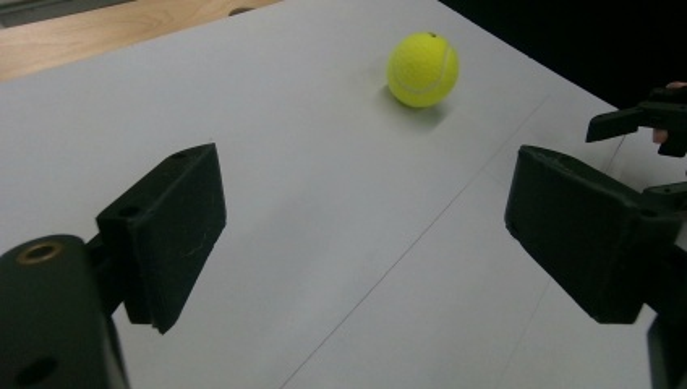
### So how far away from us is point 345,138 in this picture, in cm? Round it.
30

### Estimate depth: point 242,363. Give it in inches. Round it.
7

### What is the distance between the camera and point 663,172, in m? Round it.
0.38

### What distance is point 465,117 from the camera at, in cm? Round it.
36

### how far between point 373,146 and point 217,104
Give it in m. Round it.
0.14

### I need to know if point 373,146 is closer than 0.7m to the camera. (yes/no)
Yes

